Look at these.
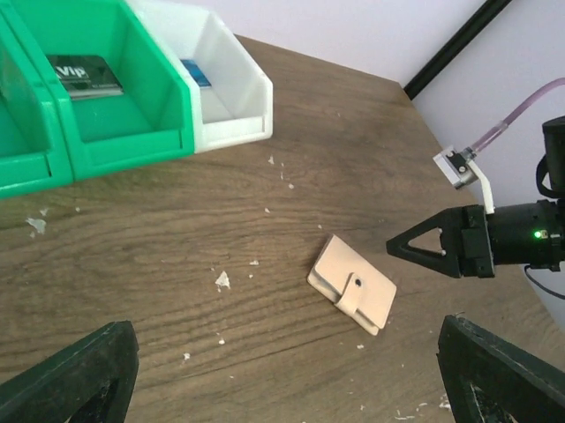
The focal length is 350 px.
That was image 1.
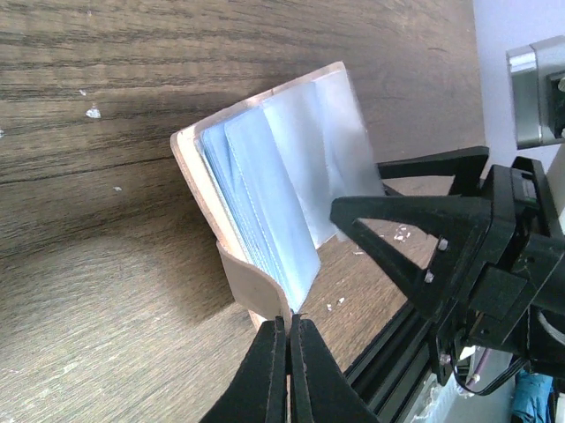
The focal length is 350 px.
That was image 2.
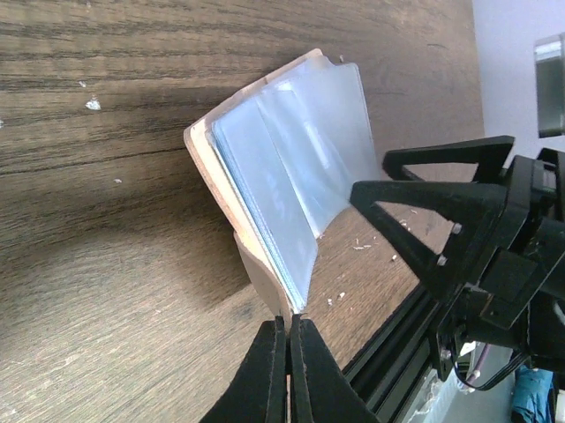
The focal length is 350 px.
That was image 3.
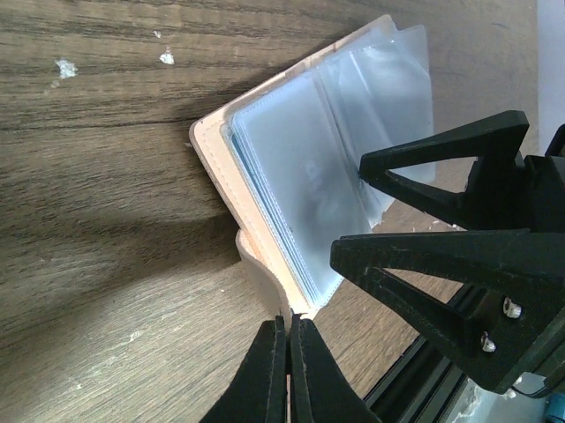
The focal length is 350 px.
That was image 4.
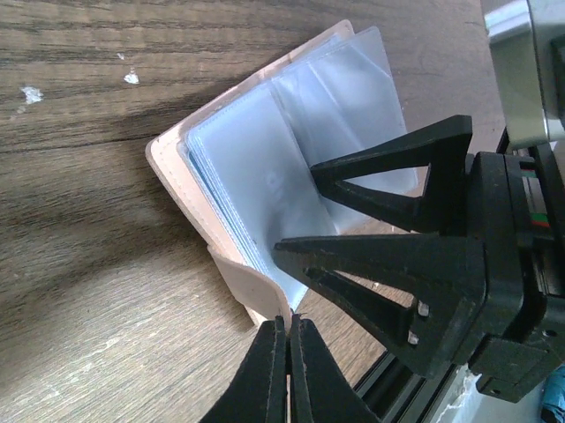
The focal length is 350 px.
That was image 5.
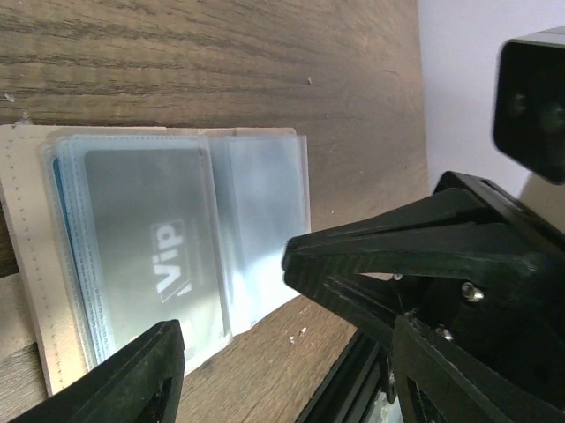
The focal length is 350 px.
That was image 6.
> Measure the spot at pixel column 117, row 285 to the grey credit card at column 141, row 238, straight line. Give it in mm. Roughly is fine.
19mm
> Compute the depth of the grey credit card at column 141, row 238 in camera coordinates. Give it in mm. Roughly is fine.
127mm
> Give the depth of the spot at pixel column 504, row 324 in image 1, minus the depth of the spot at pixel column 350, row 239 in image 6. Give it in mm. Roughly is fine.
408mm
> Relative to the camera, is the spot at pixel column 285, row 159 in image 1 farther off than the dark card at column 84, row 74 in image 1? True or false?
true
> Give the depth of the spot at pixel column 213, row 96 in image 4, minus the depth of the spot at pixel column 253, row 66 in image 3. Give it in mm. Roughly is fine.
-63mm
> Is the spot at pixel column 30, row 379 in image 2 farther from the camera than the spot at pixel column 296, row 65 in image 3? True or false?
false
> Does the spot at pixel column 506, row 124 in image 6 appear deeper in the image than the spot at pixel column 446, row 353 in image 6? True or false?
true
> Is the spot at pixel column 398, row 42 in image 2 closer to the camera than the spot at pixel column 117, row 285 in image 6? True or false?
false
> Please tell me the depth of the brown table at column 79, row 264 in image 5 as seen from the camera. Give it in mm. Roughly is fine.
115mm
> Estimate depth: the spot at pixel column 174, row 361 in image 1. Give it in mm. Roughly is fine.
278mm
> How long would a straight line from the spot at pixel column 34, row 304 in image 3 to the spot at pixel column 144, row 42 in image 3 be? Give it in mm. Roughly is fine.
113mm
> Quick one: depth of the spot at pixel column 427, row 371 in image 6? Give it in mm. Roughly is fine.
73mm
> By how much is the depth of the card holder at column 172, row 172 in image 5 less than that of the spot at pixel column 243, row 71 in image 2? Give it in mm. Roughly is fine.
65mm
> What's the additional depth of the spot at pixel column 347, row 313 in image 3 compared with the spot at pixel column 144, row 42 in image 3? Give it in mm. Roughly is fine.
114mm
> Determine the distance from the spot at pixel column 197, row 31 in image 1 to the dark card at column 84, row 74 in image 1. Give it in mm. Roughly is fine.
164mm
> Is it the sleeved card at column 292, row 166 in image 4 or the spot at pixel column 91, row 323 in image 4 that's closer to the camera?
the spot at pixel column 91, row 323 in image 4
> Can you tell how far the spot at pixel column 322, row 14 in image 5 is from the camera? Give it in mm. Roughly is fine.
205mm
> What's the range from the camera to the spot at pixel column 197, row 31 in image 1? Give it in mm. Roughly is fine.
466mm
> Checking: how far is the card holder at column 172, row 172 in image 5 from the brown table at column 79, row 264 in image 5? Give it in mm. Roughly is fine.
44mm
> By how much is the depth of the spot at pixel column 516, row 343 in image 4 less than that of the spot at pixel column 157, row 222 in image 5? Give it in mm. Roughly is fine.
22mm
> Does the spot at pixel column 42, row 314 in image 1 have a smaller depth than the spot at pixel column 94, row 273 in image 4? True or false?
false
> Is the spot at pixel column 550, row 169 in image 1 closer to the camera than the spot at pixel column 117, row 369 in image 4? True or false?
false
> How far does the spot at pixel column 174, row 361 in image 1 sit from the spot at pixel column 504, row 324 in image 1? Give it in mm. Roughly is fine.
506mm
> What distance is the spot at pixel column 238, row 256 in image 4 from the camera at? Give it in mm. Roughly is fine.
145mm
